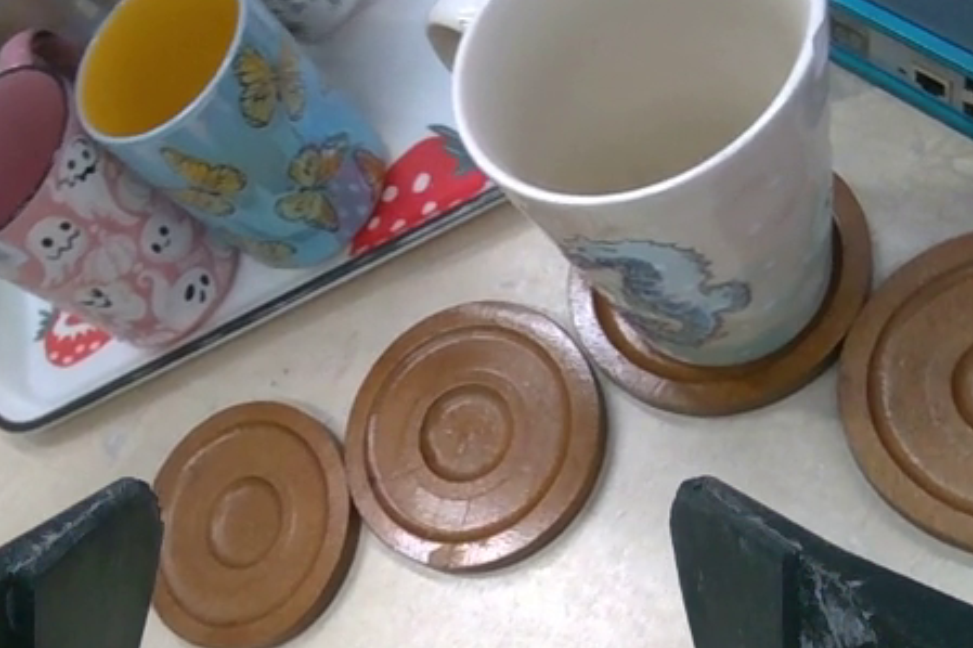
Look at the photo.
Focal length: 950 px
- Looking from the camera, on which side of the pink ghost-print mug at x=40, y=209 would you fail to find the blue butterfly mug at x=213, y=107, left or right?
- left
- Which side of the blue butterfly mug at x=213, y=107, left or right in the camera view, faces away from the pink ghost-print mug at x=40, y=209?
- right
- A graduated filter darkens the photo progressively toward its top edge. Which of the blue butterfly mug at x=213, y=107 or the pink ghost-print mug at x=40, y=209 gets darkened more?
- the blue butterfly mug
